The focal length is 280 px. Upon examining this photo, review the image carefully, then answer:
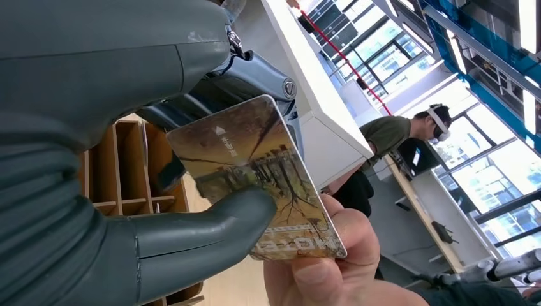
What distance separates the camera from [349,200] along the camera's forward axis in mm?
1823

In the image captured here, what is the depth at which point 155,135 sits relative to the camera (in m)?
0.364
